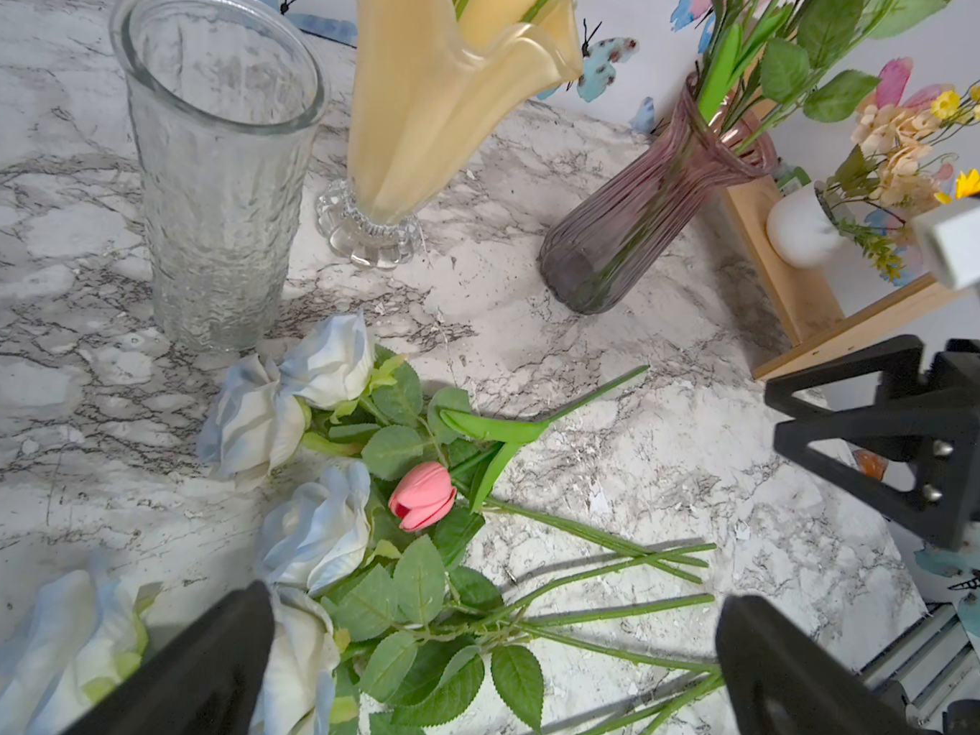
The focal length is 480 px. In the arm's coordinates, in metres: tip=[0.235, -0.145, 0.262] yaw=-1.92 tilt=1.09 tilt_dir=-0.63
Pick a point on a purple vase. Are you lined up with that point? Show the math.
Purple vase: at (641, 223)
Where the gripper would land, going straight down: (312, 641)
Gap right in the picture ≈ 0.204 m
Gap up in the picture ≈ 0.290 m
Picture right, in the arm's axes = (cos(yaw), sin(yaw)) = (cos(-1.92), sin(-1.92)) = (-0.342, -0.940)
Picture up, in the arm's axes = (-sin(yaw), cos(yaw)) = (0.940, -0.342)
Move = gap right × picture right + gap up × picture up = 0.204 × (-0.342, -0.940) + 0.290 × (0.940, -0.342) = (0.203, -0.291) m
New position = tip + move = (0.235, -0.145) + (0.203, -0.291) = (0.438, -0.436) m
Distance to move = √(0.203² + (-0.291)²) = 0.355 m
Lined up (within 0.02 m)? 0.355 ≥ 0.02, so no
